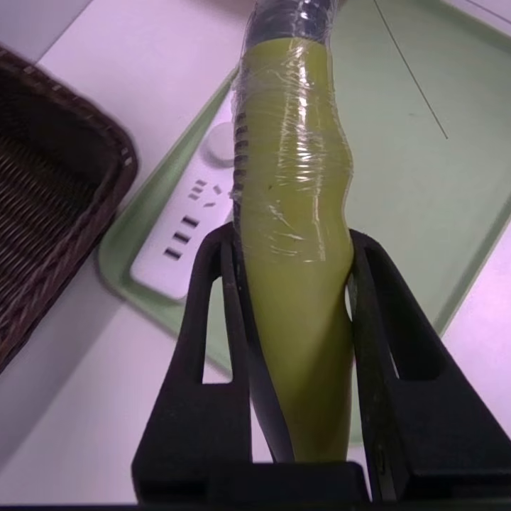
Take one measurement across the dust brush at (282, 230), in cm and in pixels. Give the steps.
Real size ≈ 2.5 cm
Edge pixels: (239, 231), (349, 230)
Apparent size = sqrt((349 - 239)^2 + (231 - 230)^2) = 110 px
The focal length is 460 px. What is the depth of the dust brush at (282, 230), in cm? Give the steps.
Depth = focal length * real size / apparent size = 460 * 2.5 / 110 = 10.5 cm
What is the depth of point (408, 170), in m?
0.392
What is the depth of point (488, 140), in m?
0.396
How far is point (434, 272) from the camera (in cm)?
37.1
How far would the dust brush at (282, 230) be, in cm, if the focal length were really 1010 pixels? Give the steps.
Depth = focal length * real size / apparent size = 1010 * 2.5 / 110 = 23.0 cm
